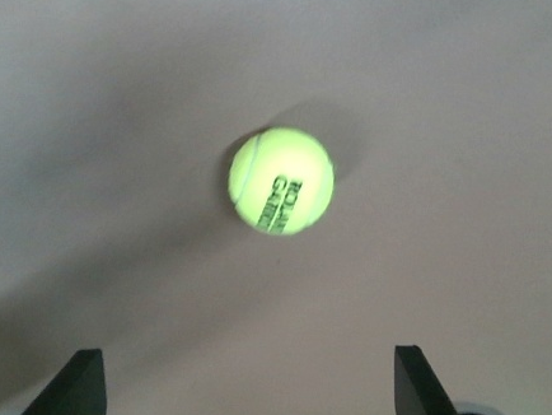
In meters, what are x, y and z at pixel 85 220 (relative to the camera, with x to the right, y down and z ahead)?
(-0.137, 0.009, 0.358)

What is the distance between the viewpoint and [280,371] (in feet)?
1.460

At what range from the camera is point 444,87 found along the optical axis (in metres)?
0.347

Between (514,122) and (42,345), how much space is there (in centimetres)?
40.8

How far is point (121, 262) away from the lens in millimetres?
376

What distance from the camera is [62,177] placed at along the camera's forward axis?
1.121ft

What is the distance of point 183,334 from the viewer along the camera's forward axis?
0.413 metres

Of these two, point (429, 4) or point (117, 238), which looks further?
point (117, 238)

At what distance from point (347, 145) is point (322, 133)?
0.072ft

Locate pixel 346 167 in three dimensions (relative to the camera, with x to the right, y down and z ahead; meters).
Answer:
(0.053, -0.030, 0.365)

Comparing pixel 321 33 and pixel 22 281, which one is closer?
pixel 321 33

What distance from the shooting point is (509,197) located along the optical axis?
0.395 meters

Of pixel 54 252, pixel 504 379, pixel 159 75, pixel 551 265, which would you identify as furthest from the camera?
pixel 504 379

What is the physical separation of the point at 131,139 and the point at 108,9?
8.5 cm

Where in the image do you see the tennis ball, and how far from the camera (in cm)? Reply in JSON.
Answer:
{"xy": [280, 181], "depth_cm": 29.8}

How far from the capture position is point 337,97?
0.341 meters

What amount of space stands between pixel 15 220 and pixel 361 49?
10.66 inches

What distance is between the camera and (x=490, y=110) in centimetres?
35.9
